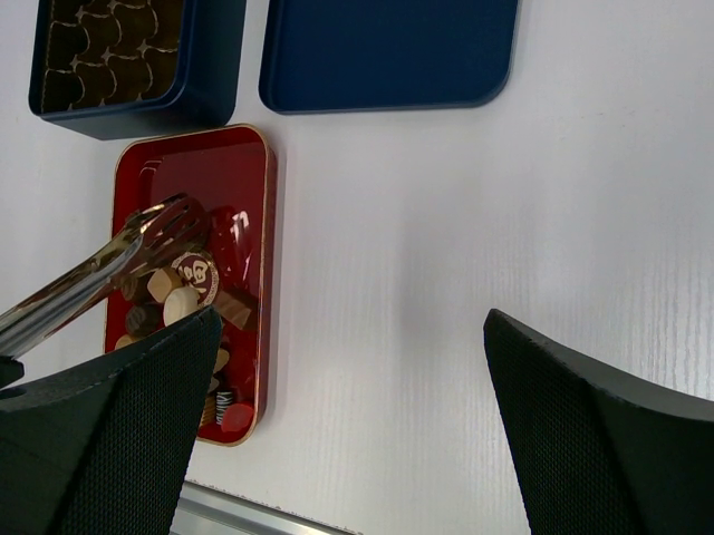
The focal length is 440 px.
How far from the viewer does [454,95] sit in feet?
0.907

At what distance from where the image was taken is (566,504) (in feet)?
0.303

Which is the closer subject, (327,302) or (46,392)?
(46,392)

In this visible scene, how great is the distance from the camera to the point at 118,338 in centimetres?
37.4

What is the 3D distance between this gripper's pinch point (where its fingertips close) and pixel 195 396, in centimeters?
5.4

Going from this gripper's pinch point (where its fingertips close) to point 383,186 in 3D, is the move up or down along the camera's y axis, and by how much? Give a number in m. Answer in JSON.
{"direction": "up", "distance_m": 0.072}

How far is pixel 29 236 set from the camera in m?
0.465

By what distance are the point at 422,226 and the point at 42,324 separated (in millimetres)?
245

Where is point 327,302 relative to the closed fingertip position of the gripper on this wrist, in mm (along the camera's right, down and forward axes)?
(-19, 7, 157)

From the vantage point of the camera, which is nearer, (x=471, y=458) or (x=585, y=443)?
(x=585, y=443)

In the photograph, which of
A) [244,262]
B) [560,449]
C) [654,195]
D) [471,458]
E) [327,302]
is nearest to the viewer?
[560,449]

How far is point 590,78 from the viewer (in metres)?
0.245

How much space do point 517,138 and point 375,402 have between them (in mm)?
188

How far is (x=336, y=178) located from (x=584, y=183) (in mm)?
158

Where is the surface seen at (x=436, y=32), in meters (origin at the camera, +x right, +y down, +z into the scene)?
(0.051, -0.154, 0.285)

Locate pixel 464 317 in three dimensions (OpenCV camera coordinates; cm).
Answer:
(6.4, 3.1, 26.6)

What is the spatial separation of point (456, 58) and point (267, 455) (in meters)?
0.304

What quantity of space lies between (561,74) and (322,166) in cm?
16.2

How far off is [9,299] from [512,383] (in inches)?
21.74

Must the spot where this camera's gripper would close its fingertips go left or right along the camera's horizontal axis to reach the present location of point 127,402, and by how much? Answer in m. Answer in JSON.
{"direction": "left", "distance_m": 0.046}

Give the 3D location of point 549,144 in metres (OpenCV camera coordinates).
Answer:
(0.111, -0.071, 0.252)

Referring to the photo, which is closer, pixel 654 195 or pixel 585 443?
pixel 585 443

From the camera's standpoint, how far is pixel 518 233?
0.256 m

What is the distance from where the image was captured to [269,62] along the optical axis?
1.108ft

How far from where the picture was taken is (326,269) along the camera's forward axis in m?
0.308

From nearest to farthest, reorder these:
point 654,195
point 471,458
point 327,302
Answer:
point 654,195 < point 471,458 < point 327,302

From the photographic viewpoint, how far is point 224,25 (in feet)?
1.104
